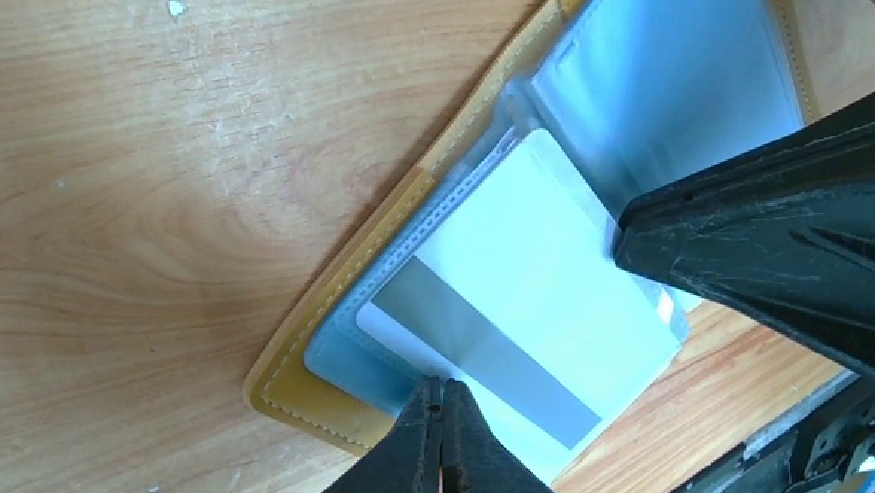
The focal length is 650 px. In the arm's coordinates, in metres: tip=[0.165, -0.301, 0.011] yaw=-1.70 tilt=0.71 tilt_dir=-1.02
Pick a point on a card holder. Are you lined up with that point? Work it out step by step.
Card holder: pixel (659, 85)
Where the gripper would land if lowered vertically: (421, 375)
Gap right in the picture ≈ 0.058 m
Gap up in the picture ≈ 0.064 m
Picture right, in the arm's axes = (cos(yaw), sin(yaw)) = (cos(-1.70), sin(-1.70)) = (-0.129, -0.992)
Picture up, in the arm's axes = (-sin(yaw), cos(yaw)) = (0.992, -0.129)
Move = gap right * picture right + gap up * picture up = 0.058 * (-0.129, -0.992) + 0.064 * (0.992, -0.129) = (0.056, -0.066) m
New position = tip + move = (0.165, -0.301) + (0.056, -0.066) = (0.221, -0.367) m
Length of the move = sqrt(0.056^2 + (-0.066)^2) = 0.087 m
Lined up (within 0.02 m)? 0.087 >= 0.02, so no
